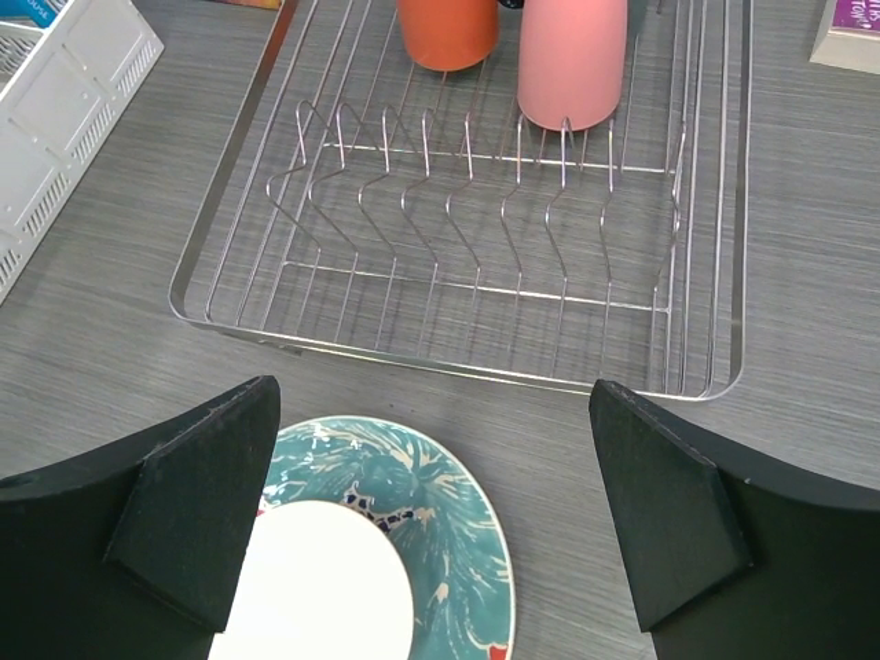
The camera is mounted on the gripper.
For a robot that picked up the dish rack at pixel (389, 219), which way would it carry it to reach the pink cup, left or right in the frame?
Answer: Right
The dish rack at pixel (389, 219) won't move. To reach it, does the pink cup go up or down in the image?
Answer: Down
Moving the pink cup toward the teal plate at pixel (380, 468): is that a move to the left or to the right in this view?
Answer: Left
